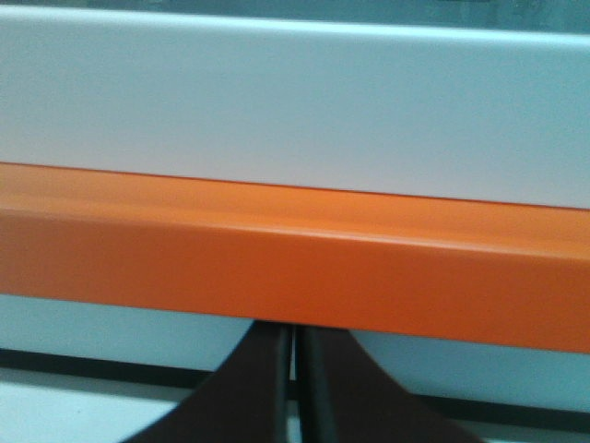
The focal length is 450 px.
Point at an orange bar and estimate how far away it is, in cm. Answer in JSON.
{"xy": [474, 271], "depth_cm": 8.6}
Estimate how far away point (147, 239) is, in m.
0.092
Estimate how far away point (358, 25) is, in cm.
9.2
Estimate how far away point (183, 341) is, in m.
0.137
